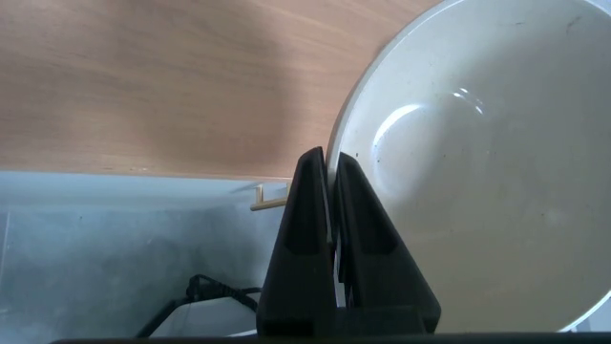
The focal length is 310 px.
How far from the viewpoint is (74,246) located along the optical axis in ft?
2.43

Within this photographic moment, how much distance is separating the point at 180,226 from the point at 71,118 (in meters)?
0.79

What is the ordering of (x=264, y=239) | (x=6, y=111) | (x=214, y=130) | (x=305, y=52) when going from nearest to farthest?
(x=6, y=111)
(x=214, y=130)
(x=305, y=52)
(x=264, y=239)

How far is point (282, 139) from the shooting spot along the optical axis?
199mm

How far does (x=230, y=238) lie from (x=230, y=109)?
0.82 meters

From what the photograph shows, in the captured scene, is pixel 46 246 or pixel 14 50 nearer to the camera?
pixel 14 50

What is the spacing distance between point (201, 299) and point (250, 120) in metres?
0.78

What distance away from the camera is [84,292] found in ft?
2.45

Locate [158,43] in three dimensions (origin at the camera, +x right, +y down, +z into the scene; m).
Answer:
(-0.081, -0.073, 0.171)

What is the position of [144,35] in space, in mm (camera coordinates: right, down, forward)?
(-87, -76, 167)

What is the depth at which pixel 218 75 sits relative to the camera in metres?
0.19

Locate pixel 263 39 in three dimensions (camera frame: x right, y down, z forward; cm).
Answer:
(-2.8, -9.2, 21.0)

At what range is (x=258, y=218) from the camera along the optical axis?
1007 millimetres

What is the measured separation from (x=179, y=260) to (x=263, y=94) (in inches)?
31.44

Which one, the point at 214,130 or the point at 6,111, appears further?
the point at 214,130

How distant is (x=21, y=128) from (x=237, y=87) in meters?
0.10

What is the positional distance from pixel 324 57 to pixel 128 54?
0.442ft

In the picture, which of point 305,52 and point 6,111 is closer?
point 6,111

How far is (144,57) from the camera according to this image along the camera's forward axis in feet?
0.54

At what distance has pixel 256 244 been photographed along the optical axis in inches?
38.97

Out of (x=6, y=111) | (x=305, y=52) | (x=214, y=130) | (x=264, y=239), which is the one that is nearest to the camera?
(x=6, y=111)

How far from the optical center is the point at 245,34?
0.667 ft

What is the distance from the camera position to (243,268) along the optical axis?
37.88 inches
